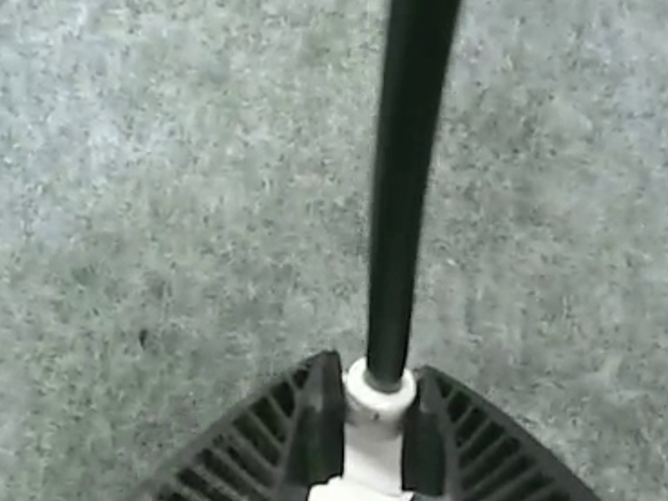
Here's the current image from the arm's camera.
the depth at point (x=591, y=429) in metres?
Roughly 0.167 m

What depth does the camera see point (x=149, y=56) at in metres?
Roughly 0.201 m

What is the depth value of point (x=62, y=134) in metres?
Roughly 0.203 m

Need depth of point (x=212, y=264) from the camera. (in metres)
Roughly 0.190 m

Work out how far point (x=100, y=384) is from the camera's viewpoint. (in metres)
Roughly 0.191 m

